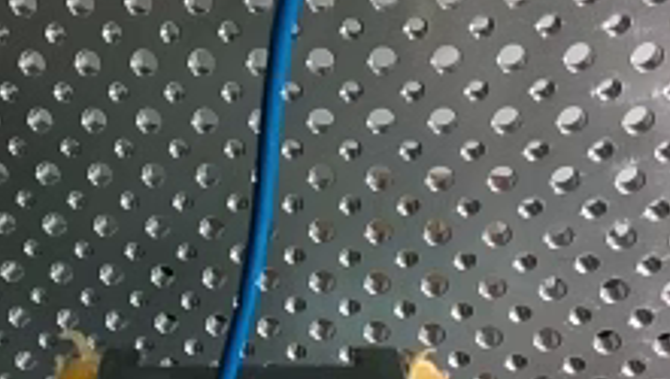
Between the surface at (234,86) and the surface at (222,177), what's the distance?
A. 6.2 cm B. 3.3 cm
B
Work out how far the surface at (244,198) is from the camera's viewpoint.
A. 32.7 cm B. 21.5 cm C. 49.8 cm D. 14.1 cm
A
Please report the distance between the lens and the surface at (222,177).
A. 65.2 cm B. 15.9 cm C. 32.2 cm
C
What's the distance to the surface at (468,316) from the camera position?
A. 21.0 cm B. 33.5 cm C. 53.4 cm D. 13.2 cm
B
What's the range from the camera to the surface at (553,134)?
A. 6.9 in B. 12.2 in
B
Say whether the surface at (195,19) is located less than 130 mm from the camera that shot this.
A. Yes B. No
B
